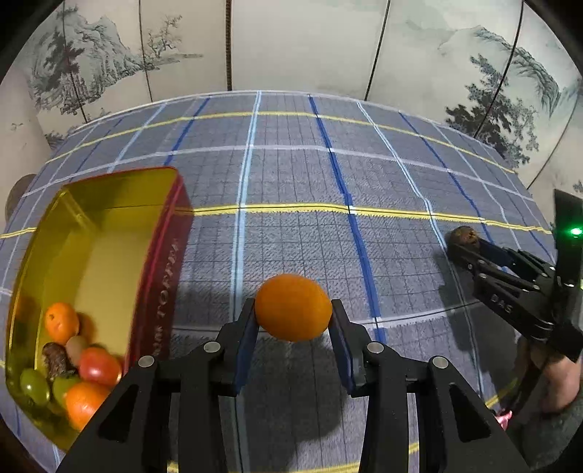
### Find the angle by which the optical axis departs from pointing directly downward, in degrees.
around 35 deg

